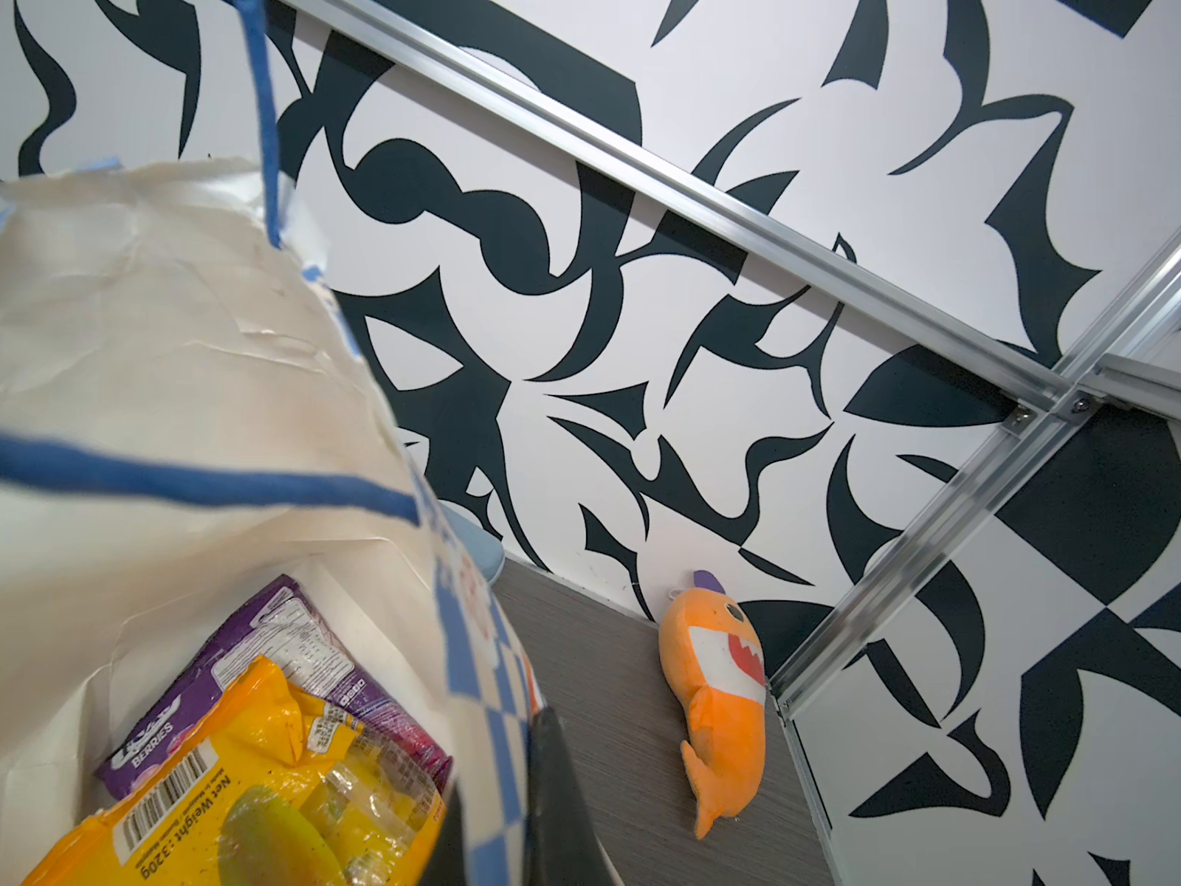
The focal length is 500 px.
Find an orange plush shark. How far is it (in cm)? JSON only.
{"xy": [712, 653], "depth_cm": 49.0}
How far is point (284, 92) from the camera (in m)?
0.47
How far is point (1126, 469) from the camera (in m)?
0.43
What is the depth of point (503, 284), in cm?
51.8
